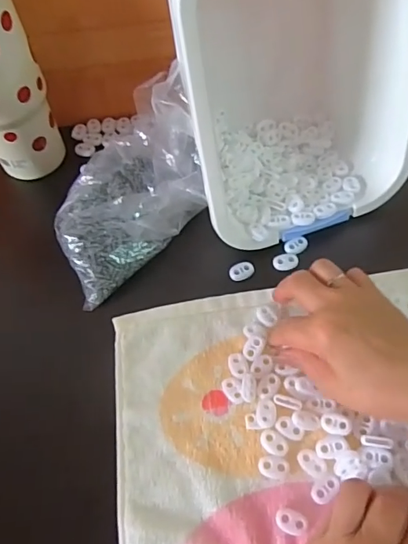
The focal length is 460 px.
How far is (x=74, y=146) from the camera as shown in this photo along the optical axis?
1.758 feet

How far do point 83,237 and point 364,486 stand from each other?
0.970 feet

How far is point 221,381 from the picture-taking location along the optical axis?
1.223 feet

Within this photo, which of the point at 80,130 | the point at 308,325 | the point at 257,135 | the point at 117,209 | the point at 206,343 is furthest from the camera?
the point at 80,130

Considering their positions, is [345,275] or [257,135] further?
[257,135]

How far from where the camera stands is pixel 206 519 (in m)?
0.32

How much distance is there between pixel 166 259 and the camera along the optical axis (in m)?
0.45

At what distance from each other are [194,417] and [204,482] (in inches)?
1.90

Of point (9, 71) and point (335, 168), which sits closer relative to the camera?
point (9, 71)

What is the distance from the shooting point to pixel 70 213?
0.43 m

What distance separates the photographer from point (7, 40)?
1.294 feet

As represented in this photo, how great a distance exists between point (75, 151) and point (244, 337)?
0.976ft

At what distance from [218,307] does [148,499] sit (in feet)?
0.54

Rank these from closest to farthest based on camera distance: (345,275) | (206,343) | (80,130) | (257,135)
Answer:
(345,275)
(206,343)
(257,135)
(80,130)

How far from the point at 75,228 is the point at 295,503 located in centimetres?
29.0

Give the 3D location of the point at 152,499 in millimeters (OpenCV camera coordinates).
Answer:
(-37, 164, 331)

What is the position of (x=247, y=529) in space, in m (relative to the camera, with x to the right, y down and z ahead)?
(0.030, 0.178, 0.316)

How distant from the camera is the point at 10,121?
1.451 ft

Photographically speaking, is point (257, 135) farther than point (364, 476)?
Yes

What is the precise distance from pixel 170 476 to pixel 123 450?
0.04 metres

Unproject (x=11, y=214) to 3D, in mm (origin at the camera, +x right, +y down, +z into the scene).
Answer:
(-209, -62, 507)

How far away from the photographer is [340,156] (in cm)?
47.4

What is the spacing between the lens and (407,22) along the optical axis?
356 millimetres
